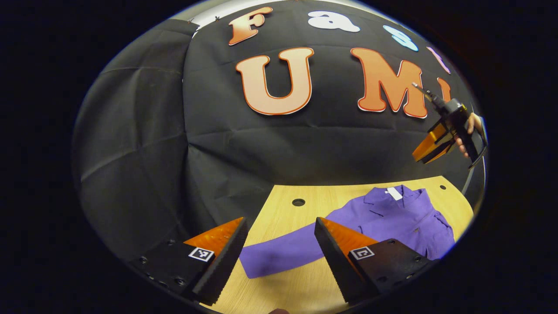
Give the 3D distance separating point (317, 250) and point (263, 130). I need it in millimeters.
~533 mm
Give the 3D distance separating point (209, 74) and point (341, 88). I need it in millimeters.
~580 mm
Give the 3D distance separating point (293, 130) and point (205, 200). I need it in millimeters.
~617 mm
